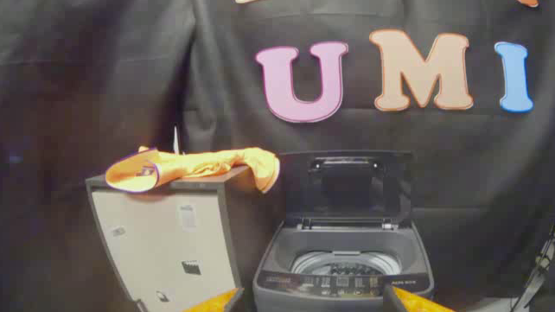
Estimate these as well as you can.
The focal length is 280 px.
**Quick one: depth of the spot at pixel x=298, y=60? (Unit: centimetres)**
86.7 centimetres.

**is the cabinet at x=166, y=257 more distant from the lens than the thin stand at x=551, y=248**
Nope.

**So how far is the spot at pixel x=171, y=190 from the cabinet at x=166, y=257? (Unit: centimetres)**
16.9 centimetres.

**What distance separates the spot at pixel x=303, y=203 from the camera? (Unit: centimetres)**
72.6 centimetres.

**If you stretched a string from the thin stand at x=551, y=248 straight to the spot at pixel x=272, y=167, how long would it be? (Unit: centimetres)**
133.2 centimetres.

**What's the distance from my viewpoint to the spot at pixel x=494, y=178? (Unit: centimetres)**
74.2 centimetres.

